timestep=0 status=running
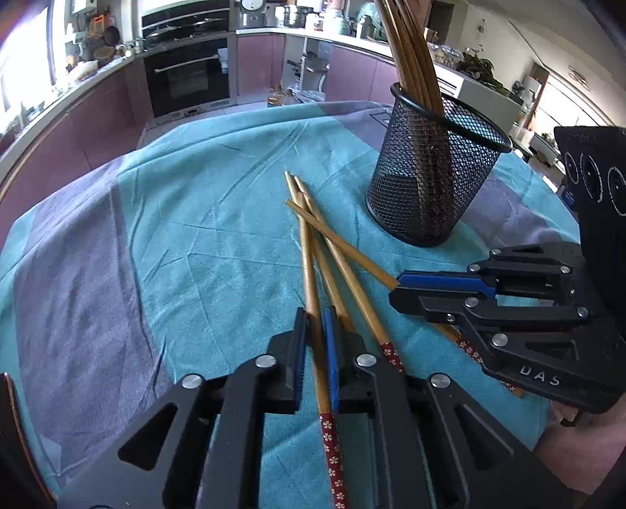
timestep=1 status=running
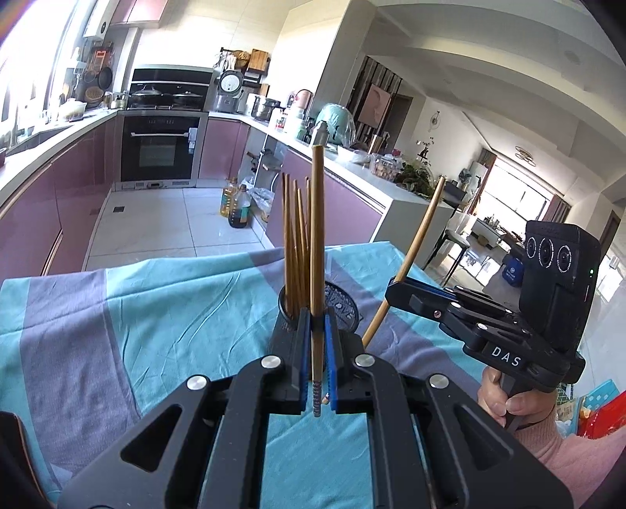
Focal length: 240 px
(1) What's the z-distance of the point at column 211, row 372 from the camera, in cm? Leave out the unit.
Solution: 23.3
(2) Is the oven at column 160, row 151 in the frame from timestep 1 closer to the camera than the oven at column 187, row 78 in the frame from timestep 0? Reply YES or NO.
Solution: NO
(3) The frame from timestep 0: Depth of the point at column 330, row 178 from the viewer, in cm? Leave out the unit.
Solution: 20.2
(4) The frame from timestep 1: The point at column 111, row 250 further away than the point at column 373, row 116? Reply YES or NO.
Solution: NO
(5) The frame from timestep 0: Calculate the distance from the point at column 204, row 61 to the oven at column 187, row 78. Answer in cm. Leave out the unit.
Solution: 21.2
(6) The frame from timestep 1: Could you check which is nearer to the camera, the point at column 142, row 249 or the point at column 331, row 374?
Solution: point at column 331, row 374
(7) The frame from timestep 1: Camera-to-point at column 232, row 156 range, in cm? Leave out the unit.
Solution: 218.9
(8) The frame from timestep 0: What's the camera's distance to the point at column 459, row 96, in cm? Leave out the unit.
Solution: 52.7
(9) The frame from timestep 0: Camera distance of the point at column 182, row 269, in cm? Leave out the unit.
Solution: 13.6
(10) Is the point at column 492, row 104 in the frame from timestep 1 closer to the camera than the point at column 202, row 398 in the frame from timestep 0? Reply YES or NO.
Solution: NO
